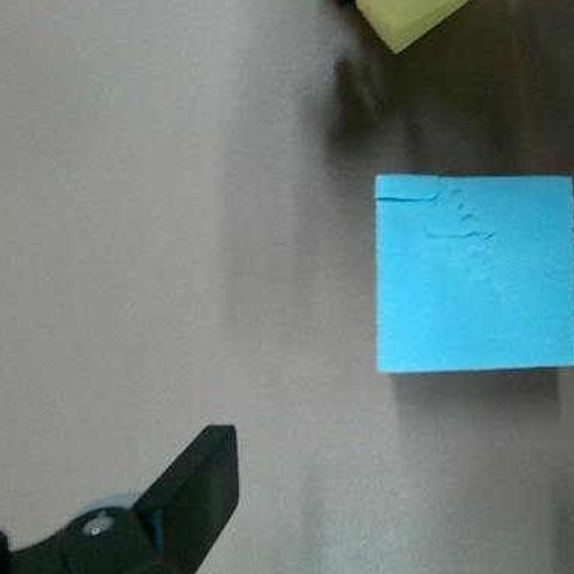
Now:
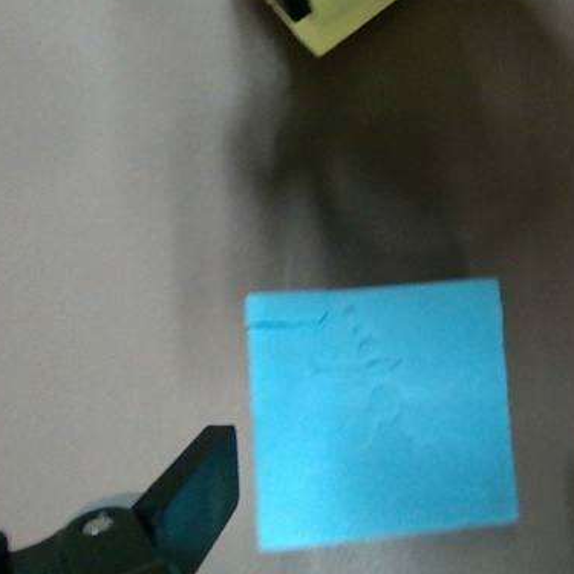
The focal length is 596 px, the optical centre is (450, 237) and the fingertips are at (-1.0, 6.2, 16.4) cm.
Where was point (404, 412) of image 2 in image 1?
[494, 273]
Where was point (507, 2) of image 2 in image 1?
out of view
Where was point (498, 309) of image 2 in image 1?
[571, 200]
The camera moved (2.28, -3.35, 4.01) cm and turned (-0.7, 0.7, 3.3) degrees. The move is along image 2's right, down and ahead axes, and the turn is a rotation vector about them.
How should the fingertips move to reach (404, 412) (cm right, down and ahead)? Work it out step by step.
Match in image 1: (494, 273)
Lens distortion: small
With the camera's turn undone = (494, 273) rotated by (0.7, -0.7, -3.3) degrees = (488, 263)
Parallax in y = 263 - 412 = -149 px
Pixels from centre = 263 - 237 = 26 px
Depth = (focal length × move down - pixels from centre × move ahead) / parallax = (596 × (-3.35) - 26 × 4.01) / (-149) = (-1996.6 - 104.26) / (-149) = -2100.86 / (-149) = 14.1 cm
Right of the camera = (x - centre x) × depth / focal length = (404 - 450) × 14.1 / 596 = -1.1 cm
Down from the camera = (y - centre y) × depth / focal length = (412 - 237) × 14.1 / 596 = 4.1 cm
From the fingertips = (right, down, depth) - fingertips = (-1.1, 4.1, 14.1) - (-1.0, 6.2, 16.4) = (-0.1, -2.1, -2.3) cm
Is that point where the fingertips would close? no
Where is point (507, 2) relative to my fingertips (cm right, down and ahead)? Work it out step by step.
Match in image 1: out of view, so can't triangulate
Estimated depth ≈ 21.4 cm
Right of the camera = (x - centre x) × depth / focal length = (507 - 450) × 21.4 / 596 = 2.0 cm
Down from the camera = (y - centre y) × depth / focal length = (2 - 237) × 21.4 / 596 = -8.4 cm
From the fingertips = (right, down, depth) - fingertips = (2.0, -8.4, 21.4) - (-1.0, 6.2, 16.4) = (3.0, -14.6, 5.0) cm
Is that point where the fingertips would close? no
